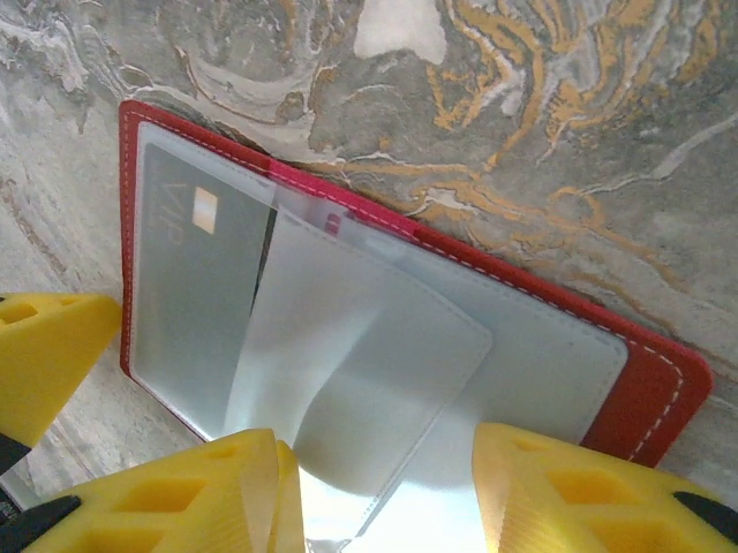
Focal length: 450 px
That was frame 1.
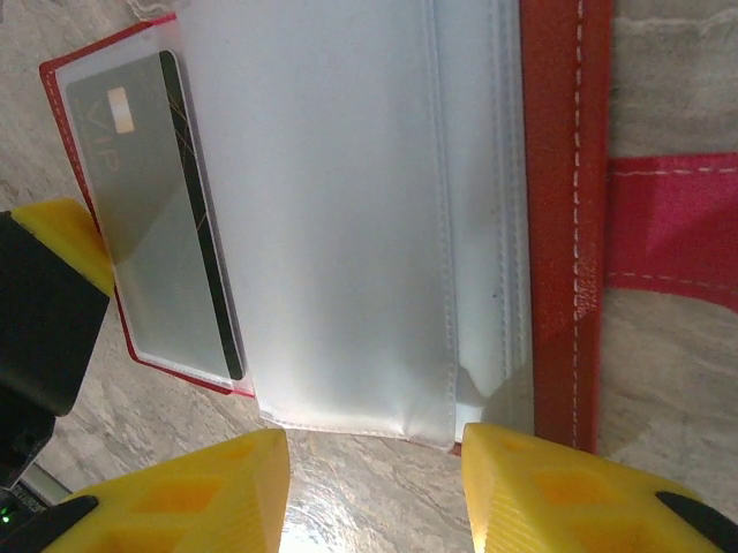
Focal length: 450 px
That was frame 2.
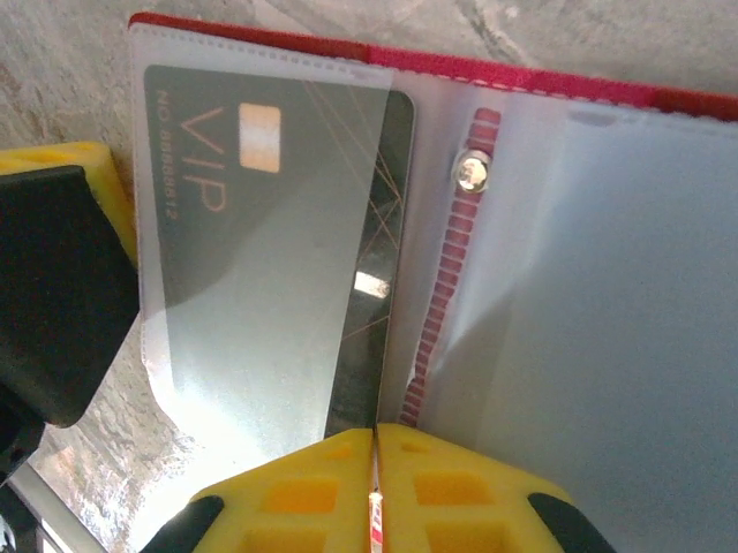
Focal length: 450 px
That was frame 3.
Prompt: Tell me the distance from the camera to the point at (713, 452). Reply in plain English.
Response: Estimated at 2.5 inches.

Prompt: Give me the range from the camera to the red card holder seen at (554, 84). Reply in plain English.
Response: I'd estimate 2.5 inches.

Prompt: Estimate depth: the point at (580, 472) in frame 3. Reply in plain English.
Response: The depth is 3.0 inches.

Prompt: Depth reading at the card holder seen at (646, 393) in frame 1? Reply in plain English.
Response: Looks like 3.1 inches.

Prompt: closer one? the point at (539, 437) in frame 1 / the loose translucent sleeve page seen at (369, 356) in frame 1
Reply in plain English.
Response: That would be the point at (539, 437) in frame 1.

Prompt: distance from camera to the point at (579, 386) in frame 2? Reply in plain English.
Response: It's about 3.3 inches away.

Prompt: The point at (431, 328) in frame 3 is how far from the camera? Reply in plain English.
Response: It's roughly 3.3 inches from the lens.

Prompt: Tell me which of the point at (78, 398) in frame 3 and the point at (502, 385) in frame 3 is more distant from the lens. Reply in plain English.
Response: The point at (78, 398) in frame 3, by depth.

